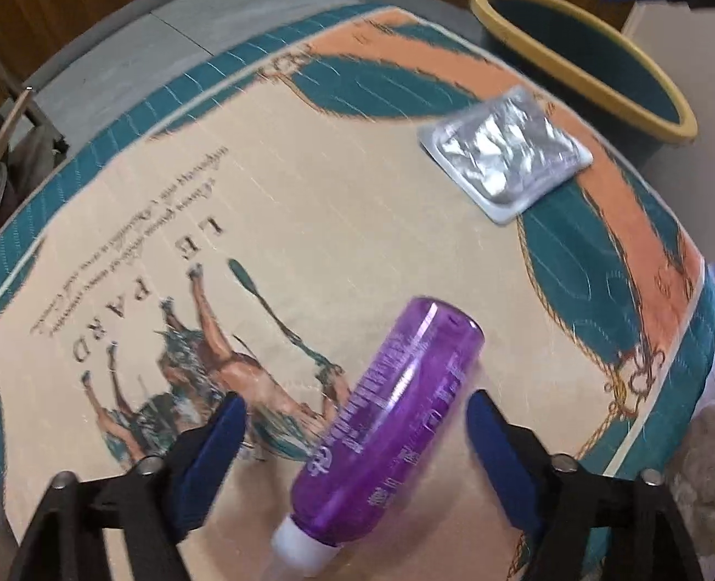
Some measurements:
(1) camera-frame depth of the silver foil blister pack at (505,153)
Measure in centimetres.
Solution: It's 15.9 cm away.
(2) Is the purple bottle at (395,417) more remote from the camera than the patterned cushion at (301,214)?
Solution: Nope
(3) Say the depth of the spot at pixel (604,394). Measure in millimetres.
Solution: Depth: 121 mm.
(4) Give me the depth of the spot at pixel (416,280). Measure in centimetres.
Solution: Approximately 14.5 cm.
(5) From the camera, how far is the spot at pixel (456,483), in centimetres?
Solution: Depth: 11.3 cm.
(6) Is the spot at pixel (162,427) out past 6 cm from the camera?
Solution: Yep
